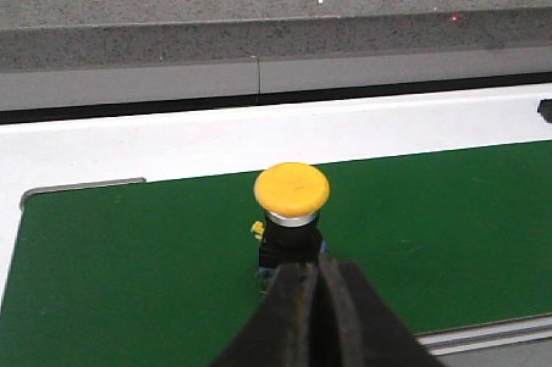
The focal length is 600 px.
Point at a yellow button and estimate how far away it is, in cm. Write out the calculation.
Pixel: (292, 190)
Edge pixels: (254, 190), (329, 190)
Size in the image = 329 - 254 = 75 px
True size: about 3.8 cm
Depth = focal length * true size / size in the image = 600 * 3.8 / 75 = 30.4 cm
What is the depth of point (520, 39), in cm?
60.3
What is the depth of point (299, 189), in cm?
30.0
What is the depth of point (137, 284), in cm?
34.5
